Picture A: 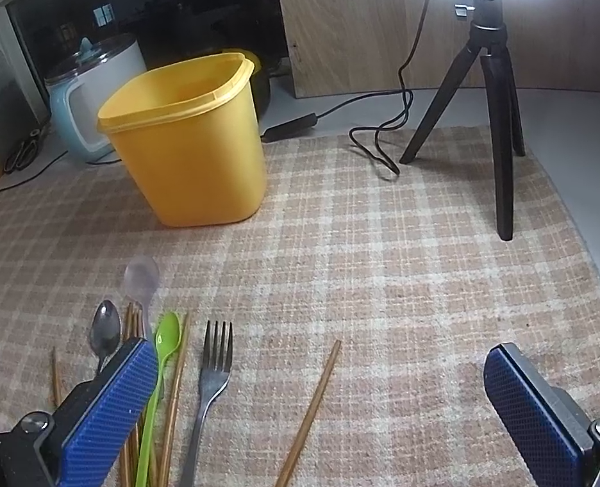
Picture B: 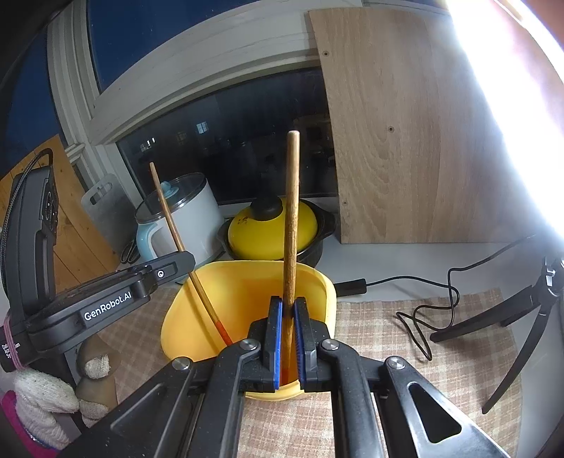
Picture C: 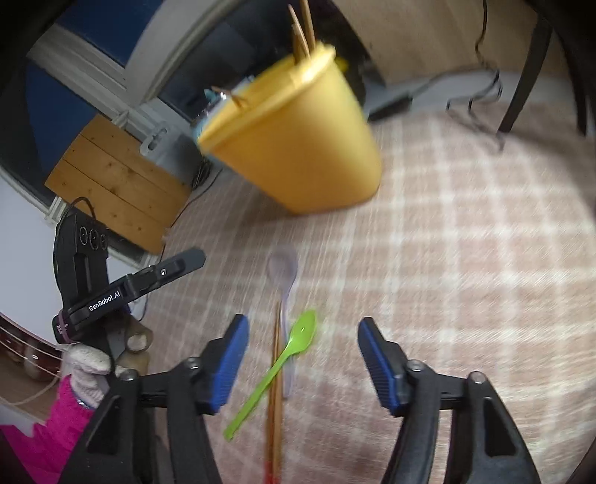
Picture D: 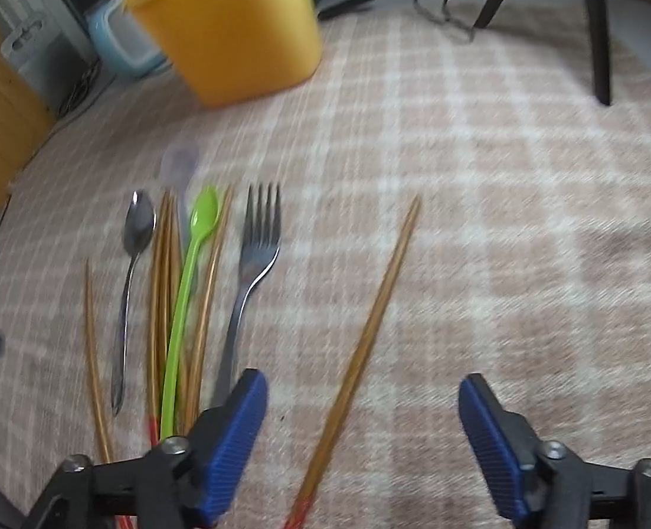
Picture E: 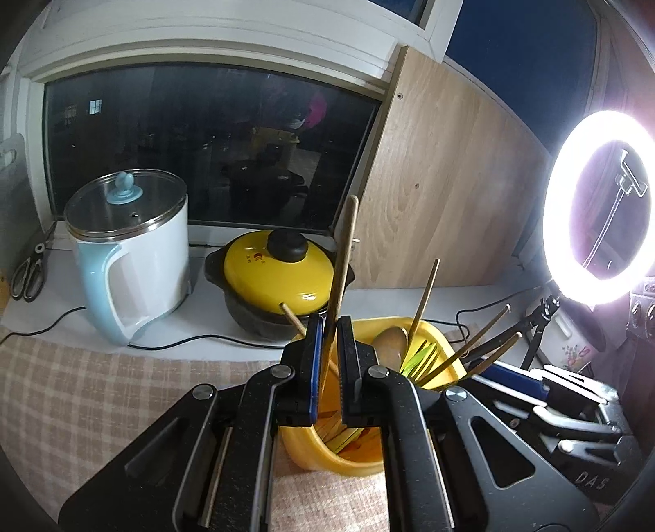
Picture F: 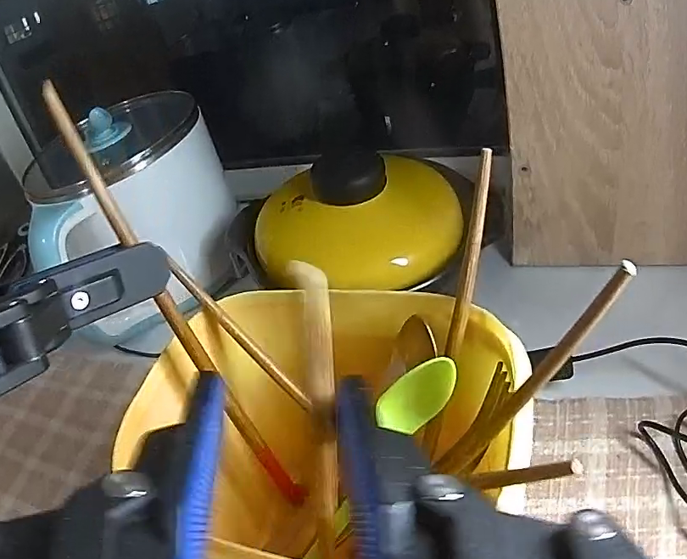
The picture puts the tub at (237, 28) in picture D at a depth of 23.3 centimeters.
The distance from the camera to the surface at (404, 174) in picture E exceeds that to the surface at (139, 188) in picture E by 12.5 centimeters.
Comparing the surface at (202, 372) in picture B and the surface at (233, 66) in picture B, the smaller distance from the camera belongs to the surface at (202, 372) in picture B.
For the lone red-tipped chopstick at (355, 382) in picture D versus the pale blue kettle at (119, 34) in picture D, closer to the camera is the lone red-tipped chopstick.
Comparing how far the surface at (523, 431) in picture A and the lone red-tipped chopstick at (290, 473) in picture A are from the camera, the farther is the lone red-tipped chopstick at (290, 473) in picture A.
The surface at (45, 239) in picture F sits 33.9 centimeters from the camera.
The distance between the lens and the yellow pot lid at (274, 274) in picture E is 27.9 centimeters.
